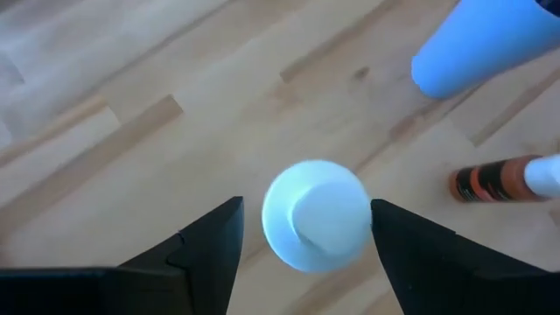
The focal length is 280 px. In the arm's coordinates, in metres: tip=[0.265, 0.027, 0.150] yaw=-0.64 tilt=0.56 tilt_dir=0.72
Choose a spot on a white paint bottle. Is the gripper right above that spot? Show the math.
White paint bottle: pixel (317, 214)
Where the gripper would land: (308, 209)
Offset right in the image ≈ 0.000 m
Offset up in the image ≈ -0.002 m
Image right, in the arm's axes = (cos(yaw), sin(yaw)) = (cos(-0.64), sin(-0.64)) = (0.802, -0.597)
Image up, in the arm's axes = (-sin(yaw), cos(yaw)) = (0.597, 0.802)
Move = offset right · image right + offset up · image up = 0.000 · (0.802, -0.597) + (-0.002) · (0.597, 0.802) = (-0.001, -0.002) m
Goal = tip + move = (0.265, 0.027) + (-0.001, -0.002) = (0.264, 0.025) m
Length of the move = √((-0.001)² + (-0.002)²) = 0.002 m
Lined up (within 0.02 m)? 0.002 < 0.02, so yes
